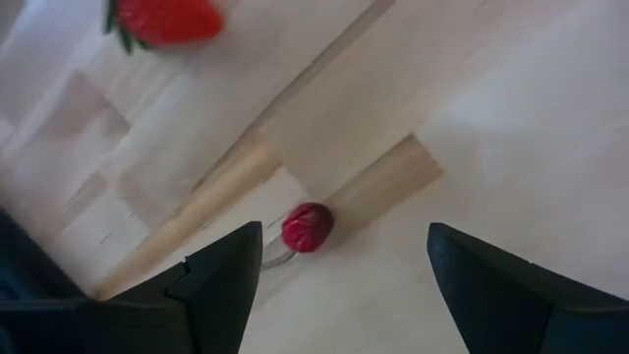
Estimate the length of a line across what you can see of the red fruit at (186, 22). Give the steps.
Actual span ~ 3.9 cm
Opposite edges: (121, 22), (223, 22)
Apparent span = 223 - 121 = 102 px
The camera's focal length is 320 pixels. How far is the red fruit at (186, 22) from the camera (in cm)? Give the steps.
Depth = focal length * actual span / apparent span = 320 * 3.9 / 102 = 12.2 cm
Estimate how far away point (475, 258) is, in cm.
7.9
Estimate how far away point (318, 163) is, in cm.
14.5
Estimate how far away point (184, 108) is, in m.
0.15
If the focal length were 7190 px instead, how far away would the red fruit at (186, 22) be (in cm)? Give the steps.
Depth = focal length * actual span / apparent span = 7190 * 3.9 / 102 = 274.9 cm
